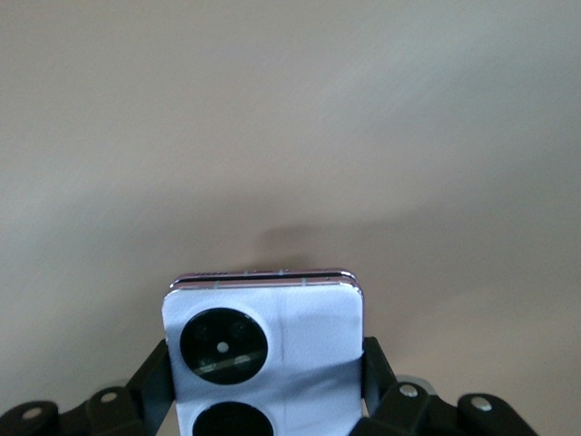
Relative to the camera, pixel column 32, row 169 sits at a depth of 18 centimetres.
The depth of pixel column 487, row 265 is 20 centimetres.
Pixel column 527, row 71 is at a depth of 19 centimetres.
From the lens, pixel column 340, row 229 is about 20 centimetres away.
